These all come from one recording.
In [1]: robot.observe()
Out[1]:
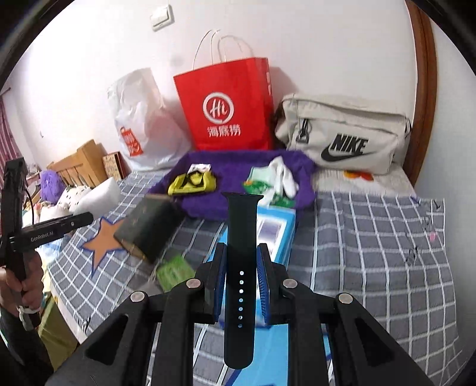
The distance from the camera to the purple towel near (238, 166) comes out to 18 in.
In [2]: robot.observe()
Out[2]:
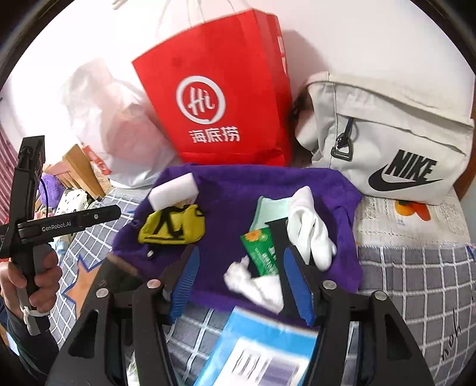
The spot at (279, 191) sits 11 in from the camera.
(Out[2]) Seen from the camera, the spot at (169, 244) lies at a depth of 11 in.
